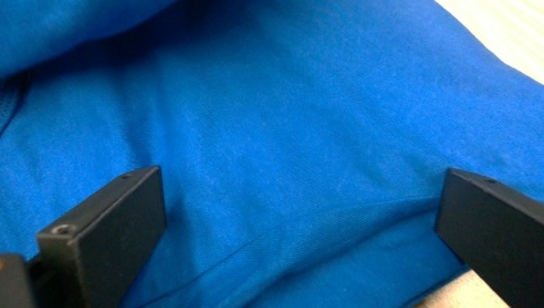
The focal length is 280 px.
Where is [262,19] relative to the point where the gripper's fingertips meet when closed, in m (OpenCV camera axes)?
(-0.013, -0.066, 0.011)

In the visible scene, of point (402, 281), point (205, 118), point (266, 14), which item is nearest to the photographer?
point (402, 281)

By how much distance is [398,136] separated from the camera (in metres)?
0.093

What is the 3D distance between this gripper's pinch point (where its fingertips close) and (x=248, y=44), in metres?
0.057

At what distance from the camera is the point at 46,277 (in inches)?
1.86

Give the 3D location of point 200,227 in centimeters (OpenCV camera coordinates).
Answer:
(-2.1, 2.2, 8.2)

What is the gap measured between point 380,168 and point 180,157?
0.214 feet

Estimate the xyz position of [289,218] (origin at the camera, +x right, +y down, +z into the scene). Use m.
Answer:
(0.005, 0.019, 0.082)

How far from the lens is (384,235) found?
8.2 centimetres

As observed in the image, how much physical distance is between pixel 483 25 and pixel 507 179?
0.096m

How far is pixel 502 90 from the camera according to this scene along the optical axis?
0.103 m

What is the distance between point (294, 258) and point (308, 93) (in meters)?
0.059

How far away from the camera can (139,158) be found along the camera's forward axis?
94 millimetres

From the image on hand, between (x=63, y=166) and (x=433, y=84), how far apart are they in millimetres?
134

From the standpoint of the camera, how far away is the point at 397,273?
77mm

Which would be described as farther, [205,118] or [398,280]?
[205,118]

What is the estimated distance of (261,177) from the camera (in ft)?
0.293

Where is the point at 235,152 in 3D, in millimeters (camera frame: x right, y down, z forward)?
(-12, -1, 94)

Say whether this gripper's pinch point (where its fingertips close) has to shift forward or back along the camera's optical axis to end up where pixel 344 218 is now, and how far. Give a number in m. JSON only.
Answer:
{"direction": "back", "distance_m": 0.032}

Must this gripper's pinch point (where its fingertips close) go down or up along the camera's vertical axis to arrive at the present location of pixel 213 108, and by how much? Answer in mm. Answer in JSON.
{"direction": "up", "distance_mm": 23}

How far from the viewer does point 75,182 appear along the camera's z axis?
0.090 m

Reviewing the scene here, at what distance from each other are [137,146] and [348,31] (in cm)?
9.5

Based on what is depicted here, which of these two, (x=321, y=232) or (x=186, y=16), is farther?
(x=186, y=16)

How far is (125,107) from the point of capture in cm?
10.3

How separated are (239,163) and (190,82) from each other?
0.040 metres

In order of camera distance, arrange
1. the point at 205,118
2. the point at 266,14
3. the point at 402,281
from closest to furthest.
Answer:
the point at 402,281, the point at 205,118, the point at 266,14
